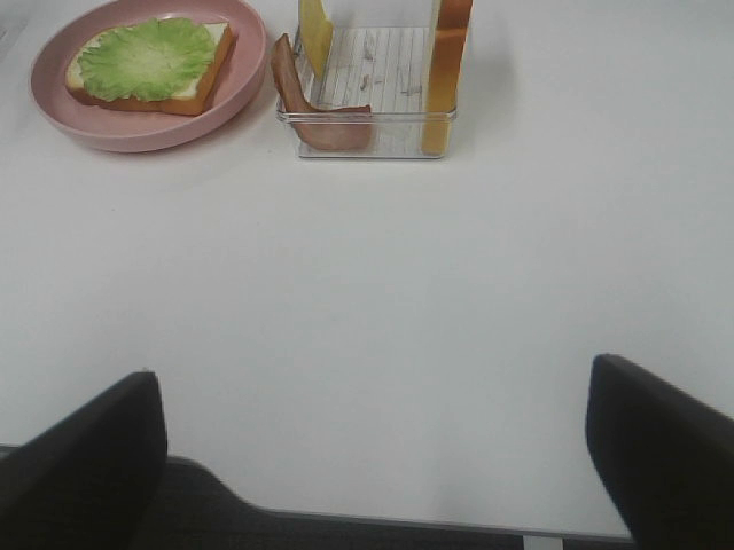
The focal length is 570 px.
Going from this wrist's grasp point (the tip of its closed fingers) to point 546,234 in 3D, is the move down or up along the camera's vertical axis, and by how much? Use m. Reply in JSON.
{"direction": "up", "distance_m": 0.045}

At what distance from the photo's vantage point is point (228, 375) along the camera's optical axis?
353mm

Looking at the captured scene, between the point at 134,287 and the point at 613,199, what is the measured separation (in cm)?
33.8

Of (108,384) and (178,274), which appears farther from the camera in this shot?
(178,274)

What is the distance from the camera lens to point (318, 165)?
44.7 cm

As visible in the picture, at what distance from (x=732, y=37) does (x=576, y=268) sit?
0.290 m

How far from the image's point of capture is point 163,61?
491mm

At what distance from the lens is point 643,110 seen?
455 millimetres

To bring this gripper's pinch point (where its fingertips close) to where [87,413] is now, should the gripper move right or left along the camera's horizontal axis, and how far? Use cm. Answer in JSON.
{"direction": "left", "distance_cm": 4.7}

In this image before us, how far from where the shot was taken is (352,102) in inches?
19.24

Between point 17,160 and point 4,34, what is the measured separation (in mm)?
200

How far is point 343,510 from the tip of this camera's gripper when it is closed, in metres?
0.213

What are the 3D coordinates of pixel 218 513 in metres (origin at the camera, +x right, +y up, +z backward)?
(-0.080, -0.139, -0.310)

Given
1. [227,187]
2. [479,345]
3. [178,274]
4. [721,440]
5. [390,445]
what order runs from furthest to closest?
[227,187] → [178,274] → [479,345] → [390,445] → [721,440]

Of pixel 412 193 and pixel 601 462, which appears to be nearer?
pixel 601 462

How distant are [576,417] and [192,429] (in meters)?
0.219

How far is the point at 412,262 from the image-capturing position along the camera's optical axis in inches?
15.34

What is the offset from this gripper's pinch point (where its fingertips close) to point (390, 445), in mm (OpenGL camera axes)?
(13, -76, -202)

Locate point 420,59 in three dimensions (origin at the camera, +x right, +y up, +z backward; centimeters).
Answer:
(4.7, 17.4, -51.3)

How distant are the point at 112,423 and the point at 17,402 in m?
0.313

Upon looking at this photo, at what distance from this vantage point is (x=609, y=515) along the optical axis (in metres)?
0.296

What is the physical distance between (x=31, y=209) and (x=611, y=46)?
0.493 metres

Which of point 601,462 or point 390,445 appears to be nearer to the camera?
point 601,462

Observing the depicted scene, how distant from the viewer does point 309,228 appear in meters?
0.412

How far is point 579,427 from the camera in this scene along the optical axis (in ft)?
1.051

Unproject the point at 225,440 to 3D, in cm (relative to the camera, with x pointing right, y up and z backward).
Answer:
(-8.1, -10.7, -33.1)

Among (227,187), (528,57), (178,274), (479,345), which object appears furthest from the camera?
(528,57)
